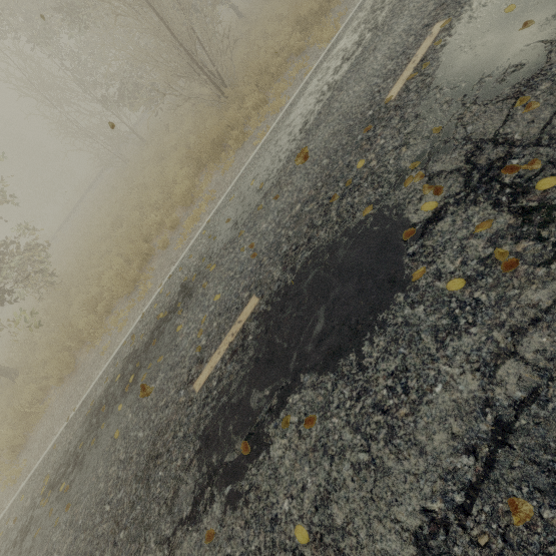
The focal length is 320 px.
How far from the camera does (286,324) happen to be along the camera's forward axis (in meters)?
3.84

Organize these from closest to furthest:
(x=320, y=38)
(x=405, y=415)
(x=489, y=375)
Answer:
(x=489, y=375)
(x=405, y=415)
(x=320, y=38)

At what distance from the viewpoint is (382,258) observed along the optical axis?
3.37 m

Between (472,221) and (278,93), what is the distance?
7817 mm

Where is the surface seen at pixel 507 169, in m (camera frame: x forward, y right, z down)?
(2.93, 2.10, -0.99)

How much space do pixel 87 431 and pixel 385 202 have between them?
6560 mm

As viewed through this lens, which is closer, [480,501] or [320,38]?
[480,501]

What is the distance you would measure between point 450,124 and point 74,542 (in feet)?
24.0

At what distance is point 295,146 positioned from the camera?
6.09m

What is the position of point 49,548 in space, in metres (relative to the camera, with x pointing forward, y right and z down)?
(4.90, -3.44, 4.06)

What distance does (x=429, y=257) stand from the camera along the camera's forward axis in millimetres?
3029

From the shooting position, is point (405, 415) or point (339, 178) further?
point (339, 178)

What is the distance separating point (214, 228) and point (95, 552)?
17.6ft

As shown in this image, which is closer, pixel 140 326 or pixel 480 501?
pixel 480 501

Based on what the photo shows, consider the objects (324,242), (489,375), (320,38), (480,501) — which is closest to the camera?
(480,501)

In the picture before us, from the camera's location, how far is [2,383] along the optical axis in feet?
42.4

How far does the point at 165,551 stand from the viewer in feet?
11.1

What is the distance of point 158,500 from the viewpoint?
12.6ft

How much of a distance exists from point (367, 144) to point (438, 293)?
263 cm

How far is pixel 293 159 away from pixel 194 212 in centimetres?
363

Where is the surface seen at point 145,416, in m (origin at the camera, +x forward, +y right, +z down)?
(4.91, -2.01, 2.09)

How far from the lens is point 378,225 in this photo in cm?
363

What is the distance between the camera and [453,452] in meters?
2.23
